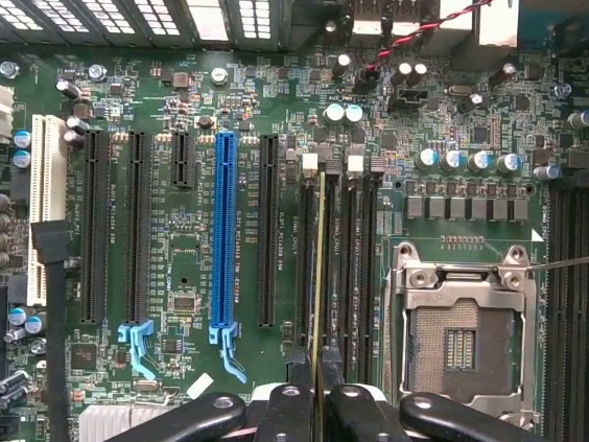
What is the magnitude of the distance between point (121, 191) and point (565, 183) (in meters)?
0.212

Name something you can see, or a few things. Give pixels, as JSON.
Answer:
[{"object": "ram", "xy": [320, 280]}]

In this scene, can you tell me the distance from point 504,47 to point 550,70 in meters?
0.049

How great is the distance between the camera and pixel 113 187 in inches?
7.73

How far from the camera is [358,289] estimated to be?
0.198m

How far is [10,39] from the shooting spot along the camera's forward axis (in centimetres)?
19.0

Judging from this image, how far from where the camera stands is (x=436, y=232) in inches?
7.96

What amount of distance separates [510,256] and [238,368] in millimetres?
144

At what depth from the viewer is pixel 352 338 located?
0.648 ft

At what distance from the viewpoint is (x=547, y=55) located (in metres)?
0.206

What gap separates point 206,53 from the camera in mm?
199

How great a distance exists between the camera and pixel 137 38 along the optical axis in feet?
0.619

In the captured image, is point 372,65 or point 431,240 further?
point 431,240

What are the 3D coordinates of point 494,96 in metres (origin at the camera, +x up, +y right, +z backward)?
(0.062, 0.100, -0.204)

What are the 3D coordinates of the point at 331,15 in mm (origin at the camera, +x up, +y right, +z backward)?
(96, 17, -191)

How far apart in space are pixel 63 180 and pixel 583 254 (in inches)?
9.98
